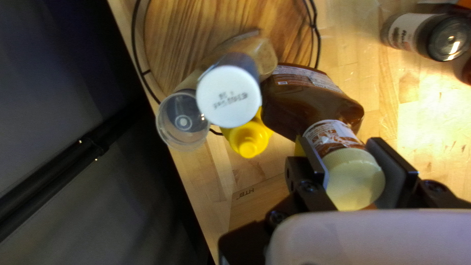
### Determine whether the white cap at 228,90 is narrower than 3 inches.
yes

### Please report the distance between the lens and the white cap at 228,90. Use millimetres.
161 millimetres

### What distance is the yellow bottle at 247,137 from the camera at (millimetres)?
243 millimetres

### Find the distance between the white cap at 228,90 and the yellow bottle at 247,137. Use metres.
0.088 metres

